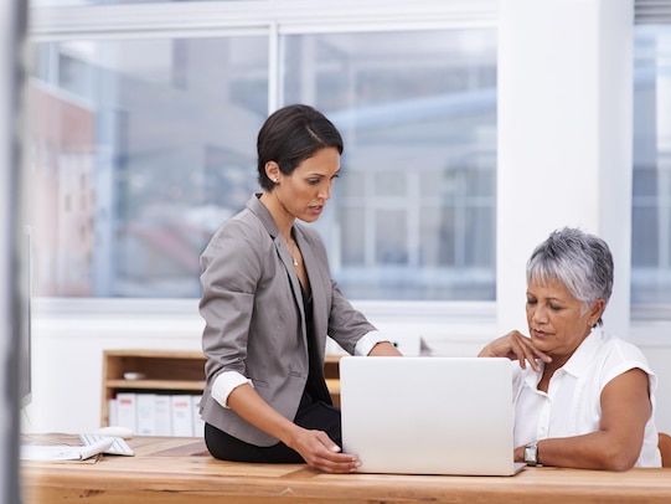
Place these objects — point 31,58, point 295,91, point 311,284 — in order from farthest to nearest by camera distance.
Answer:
1. point 295,91
2. point 311,284
3. point 31,58

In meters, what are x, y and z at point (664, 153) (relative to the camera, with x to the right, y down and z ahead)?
(1.54, -0.46, 4.71)

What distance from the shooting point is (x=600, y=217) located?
415 centimetres

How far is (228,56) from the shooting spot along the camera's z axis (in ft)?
17.9

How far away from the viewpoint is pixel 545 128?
4156 mm

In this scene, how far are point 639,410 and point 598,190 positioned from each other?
2.02 meters

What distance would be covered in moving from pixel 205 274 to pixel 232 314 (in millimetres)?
131

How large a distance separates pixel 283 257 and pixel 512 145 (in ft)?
6.80

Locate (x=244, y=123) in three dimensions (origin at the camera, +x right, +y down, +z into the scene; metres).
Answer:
(-0.49, -0.70, 5.41)

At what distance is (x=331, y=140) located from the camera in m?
2.45

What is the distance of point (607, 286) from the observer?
2.52m

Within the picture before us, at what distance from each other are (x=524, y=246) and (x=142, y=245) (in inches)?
111

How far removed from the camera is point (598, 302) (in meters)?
2.52

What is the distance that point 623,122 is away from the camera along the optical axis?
174 inches

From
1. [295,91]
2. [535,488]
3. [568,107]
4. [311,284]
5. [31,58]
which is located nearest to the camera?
[31,58]

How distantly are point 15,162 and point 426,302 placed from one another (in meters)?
4.59

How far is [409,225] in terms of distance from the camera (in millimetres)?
5605

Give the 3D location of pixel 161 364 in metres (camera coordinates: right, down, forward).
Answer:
(-0.83, 0.54, 4.76)

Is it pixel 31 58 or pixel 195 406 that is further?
pixel 195 406

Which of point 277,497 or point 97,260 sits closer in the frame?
point 277,497

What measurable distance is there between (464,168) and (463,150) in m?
0.09

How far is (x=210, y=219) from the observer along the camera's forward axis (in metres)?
6.09

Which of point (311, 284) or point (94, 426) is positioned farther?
point (94, 426)
